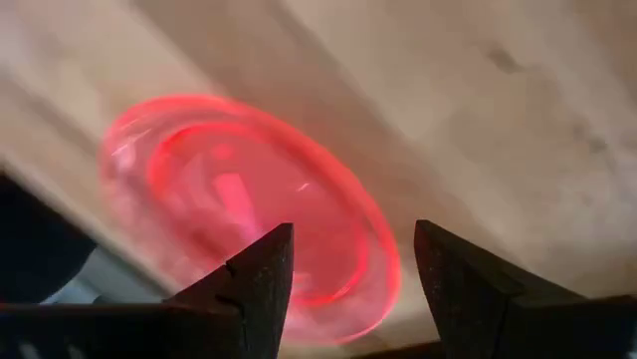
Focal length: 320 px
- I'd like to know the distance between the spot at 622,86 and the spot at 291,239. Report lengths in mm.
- about 100 mm
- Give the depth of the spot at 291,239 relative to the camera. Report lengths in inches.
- about 3.8 in
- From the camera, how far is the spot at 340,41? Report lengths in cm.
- about 10.3 cm
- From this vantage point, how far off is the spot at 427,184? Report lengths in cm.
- about 12.4 cm
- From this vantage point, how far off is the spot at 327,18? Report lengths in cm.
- about 10.0 cm
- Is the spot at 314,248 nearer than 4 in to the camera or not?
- no
